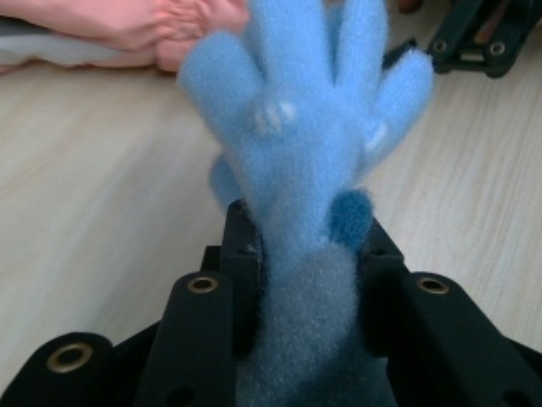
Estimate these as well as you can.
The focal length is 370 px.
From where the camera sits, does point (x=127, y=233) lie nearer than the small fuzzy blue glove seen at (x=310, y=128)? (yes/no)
No.
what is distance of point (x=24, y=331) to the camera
5.5 inches.
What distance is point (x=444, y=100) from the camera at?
8.4 inches.
